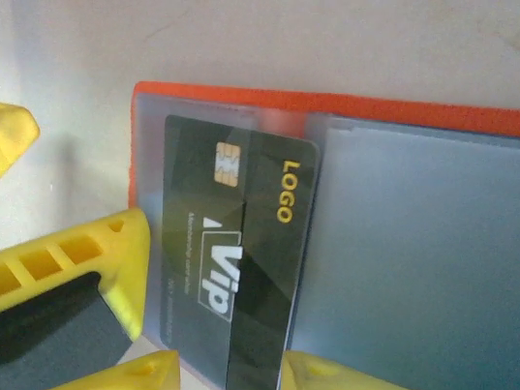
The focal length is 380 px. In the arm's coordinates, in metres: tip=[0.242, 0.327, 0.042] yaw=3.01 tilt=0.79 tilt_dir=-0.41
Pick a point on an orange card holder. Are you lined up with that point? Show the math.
Orange card holder: at (237, 102)
Where the gripper would land if it went straight down: (292, 329)
Error right in the picture ≈ -0.024 m
Error up in the picture ≈ 0.064 m
Picture right, in the arm's axes = (cos(yaw), sin(yaw)) = (cos(3.01), sin(3.01)) = (-0.991, 0.131)
Picture up, in the arm's axes = (-sin(yaw), cos(yaw)) = (-0.131, -0.991)
Move = error right × picture right + error up × picture up = -0.024 × (-0.991, 0.131) + 0.064 × (-0.131, -0.991) = (0.015, -0.067) m
Target = tip + move = (0.242, 0.327) + (0.015, -0.067) = (0.257, 0.260) m
Distance to move = √(0.015² + (-0.067)²) = 0.069 m
Lined up (within 0.02 m)? 0.069 ≥ 0.02, so no
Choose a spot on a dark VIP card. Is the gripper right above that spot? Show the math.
Dark VIP card: at (237, 282)
Where the gripper would land if it went straight down: (292, 329)
Error right in the picture ≈ -0.020 m
Error up in the picture ≈ 0.009 m
Picture right, in the arm's axes = (cos(yaw), sin(yaw)) = (cos(3.01), sin(3.01)) = (-0.991, 0.131)
Picture up, in the arm's axes = (-sin(yaw), cos(yaw)) = (-0.131, -0.991)
Move = error right × picture right + error up × picture up = -0.020 × (-0.991, 0.131) + 0.009 × (-0.131, -0.991) = (0.019, -0.012) m
Target = tip + move = (0.242, 0.327) + (0.019, -0.012) = (0.261, 0.315) m
Distance to move = √(0.019² + (-0.012)²) = 0.022 m
Lined up (within 0.02 m)? 0.022 ≥ 0.02, so no
